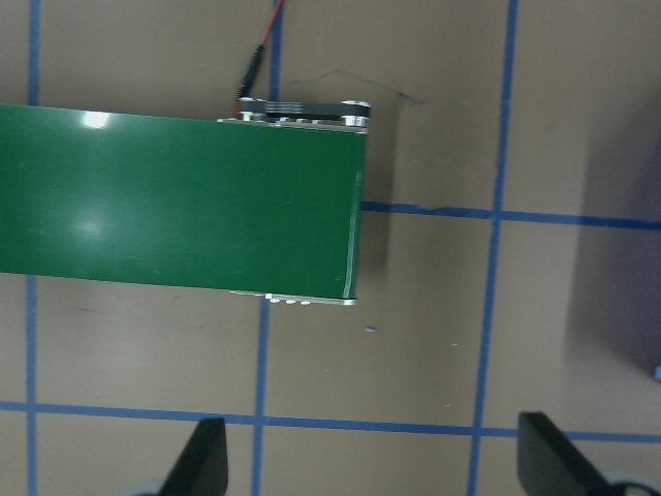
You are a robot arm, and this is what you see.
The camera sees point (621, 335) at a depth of 520 mm.
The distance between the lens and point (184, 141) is 423 mm.
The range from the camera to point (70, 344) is 506 mm.
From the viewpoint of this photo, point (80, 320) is 504 mm away.
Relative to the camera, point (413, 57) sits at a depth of 487 mm.
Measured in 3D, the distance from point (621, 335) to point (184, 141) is 495 mm.
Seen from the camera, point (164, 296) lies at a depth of 504 mm.
